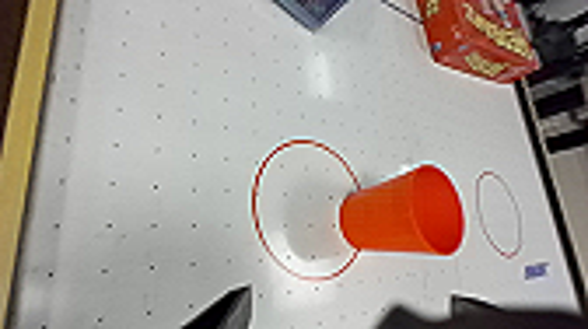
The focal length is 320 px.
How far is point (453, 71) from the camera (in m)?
0.508
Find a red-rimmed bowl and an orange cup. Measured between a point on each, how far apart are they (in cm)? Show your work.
Red-rimmed bowl: pixel (292, 218), depth ~ 26.7 cm
Orange cup: pixel (404, 211), depth ~ 23.1 cm
Difference in the image plane ~ 8.3 cm
Depth difference = 26.7 - 23.1 = 3.6 cm
Distance = sqrt(difference in the image plane**2 + depth difference**2) = sqrt(8.3**2 + 3.6**2) = 9.0 cm
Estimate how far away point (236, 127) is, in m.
0.260
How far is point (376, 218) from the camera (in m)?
0.255
